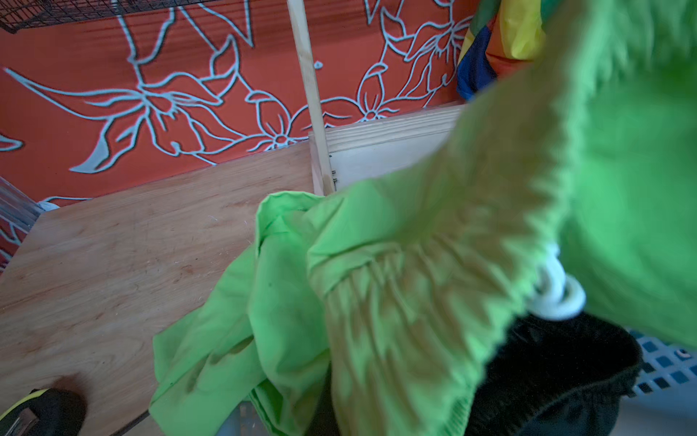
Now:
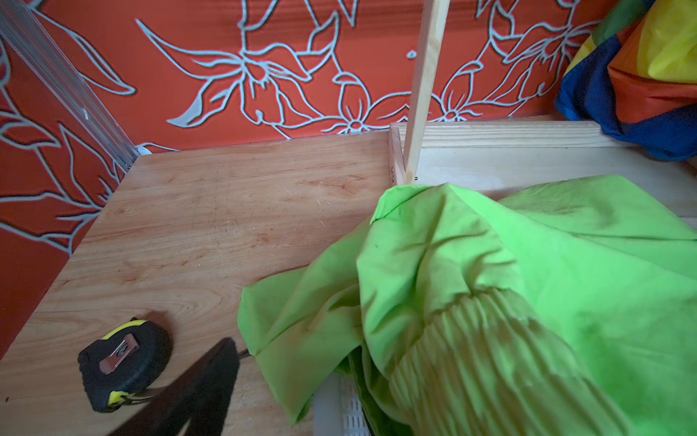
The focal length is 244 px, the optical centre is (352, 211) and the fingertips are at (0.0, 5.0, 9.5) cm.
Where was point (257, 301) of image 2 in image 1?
[168, 346]
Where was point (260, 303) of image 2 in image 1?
[172, 346]
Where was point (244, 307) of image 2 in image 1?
[156, 353]
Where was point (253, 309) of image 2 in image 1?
[163, 355]
